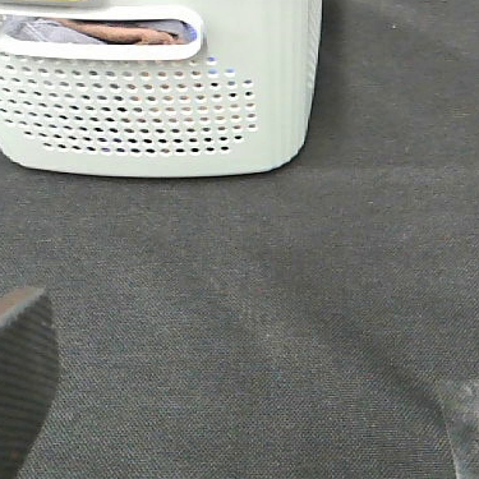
[request] Which way is the brown cloth at x=114, y=32 from the gripper, left or right?
[reply] left
[request] Which way is the basket at x=144, y=105 from the gripper, left or right?
[reply] left
[request] Along the line the hand is pointing, how far ahead of the fingertips does the brown cloth at x=114, y=32 lie (millimeters)? Digits only.
[reply] 305
